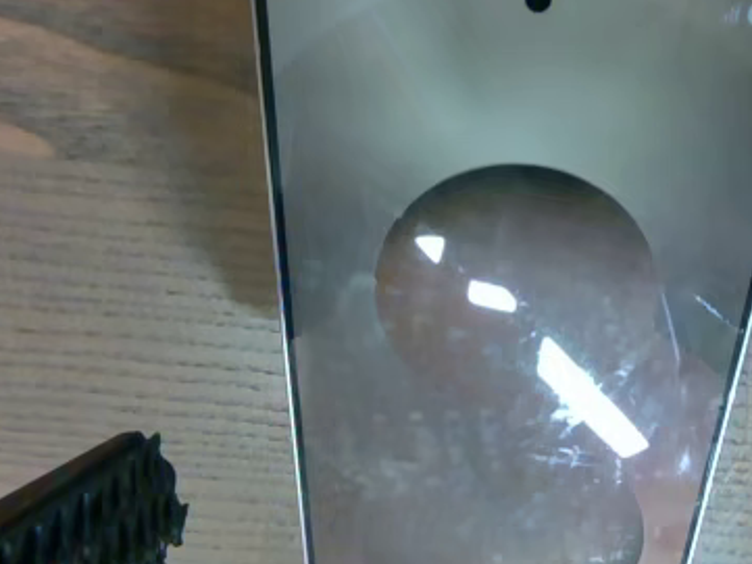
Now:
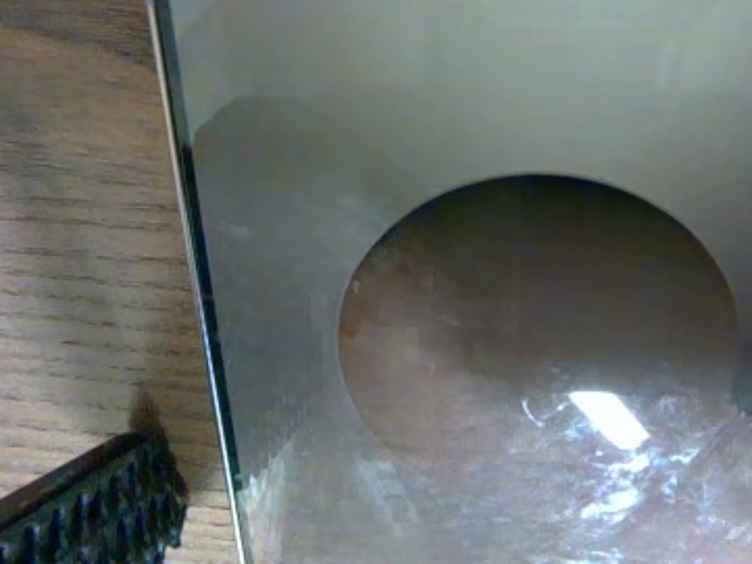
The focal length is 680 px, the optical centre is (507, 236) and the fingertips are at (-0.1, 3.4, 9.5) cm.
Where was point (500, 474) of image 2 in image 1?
[490, 388]
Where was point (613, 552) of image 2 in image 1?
[574, 449]
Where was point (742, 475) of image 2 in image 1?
[667, 387]
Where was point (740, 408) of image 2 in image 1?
[662, 335]
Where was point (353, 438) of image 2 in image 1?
[382, 360]
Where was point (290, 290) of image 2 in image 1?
[341, 249]
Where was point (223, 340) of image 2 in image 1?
[292, 285]
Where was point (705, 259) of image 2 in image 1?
[632, 224]
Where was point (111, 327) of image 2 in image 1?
[204, 281]
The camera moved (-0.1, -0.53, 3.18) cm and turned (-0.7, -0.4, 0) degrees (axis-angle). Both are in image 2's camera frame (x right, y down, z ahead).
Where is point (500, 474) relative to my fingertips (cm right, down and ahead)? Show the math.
In image 1: (490, 388)
Lens distortion: small
Corrected for the turn = (490, 388) rotated by (0.7, 0.4, 0) degrees = (495, 379)
Parallax in y = 379 - 474 = -95 px
Pixels from centre = 379 - 236 = 143 px
Depth = (focal length * move down - pixels from centre * move ahead) / parallax = (680 * (-0.53) - 143 * 3.18) / (-95) = (-360.4 - 454.74) / (-95) = -815.14 / (-95) = 8.6 cm
Right of the camera = (x - centre x) * depth / focal length = (500 - 507) * 8.6 / 680 = -0.1 cm
Down from the camera = (y - centre y) * depth / focal length = (474 - 236) * 8.6 / 680 = 3.0 cm
Offset = (right, down, depth) - fingertips = (-0.1, 3.0, 8.6) - (-0.1, 3.4, 9.5) = (0.0, -0.4, -0.9) cm
Between the fingers? yes
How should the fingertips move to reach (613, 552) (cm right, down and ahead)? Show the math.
In image 1: (574, 449)
Lens distortion: small
Corrected for the turn = (574, 449) rotated by (0.7, 0.4, 0) degrees = (579, 440)
Parallax in y = 440 - 552 = -112 px
Pixels from centre = 440 - 236 = 204 px
Depth = (focal length * move down - pixels from centre * move ahead) / parallax = (680 * (-0.53) - 204 * 3.18) / (-112) = (-360.4 - 648.72) / (-112) = -1009.12 / (-112) = 9.0 cm
Right of the camera = (x - centre x) * depth / focal length = (613 - 507) * 9.0 / 680 = 1.4 cm
Down from the camera = (y - centre y) * depth / focal length = (552 - 236) * 9.0 / 680 = 4.2 cm
Offset = (right, down, depth) - fingertips = (1.4, 4.2, 9.0) - (-0.1, 3.4, 9.5) = (1.5, 0.8, -0.5) cm
Between the fingers? yes
